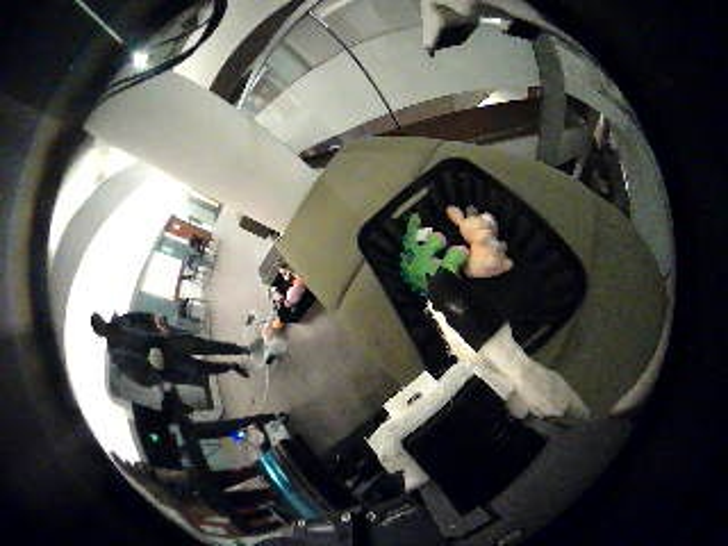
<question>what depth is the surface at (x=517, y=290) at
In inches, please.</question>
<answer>11.1 in</answer>
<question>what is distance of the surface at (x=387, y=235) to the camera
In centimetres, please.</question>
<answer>43.0 cm</answer>
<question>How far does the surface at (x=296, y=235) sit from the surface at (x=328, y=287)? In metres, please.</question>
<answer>0.377 m</answer>
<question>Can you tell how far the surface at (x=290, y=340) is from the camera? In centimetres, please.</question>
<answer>131.6 cm</answer>
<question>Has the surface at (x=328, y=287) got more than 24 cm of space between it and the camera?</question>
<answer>yes</answer>
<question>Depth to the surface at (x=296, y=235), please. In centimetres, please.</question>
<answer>80.9 cm</answer>
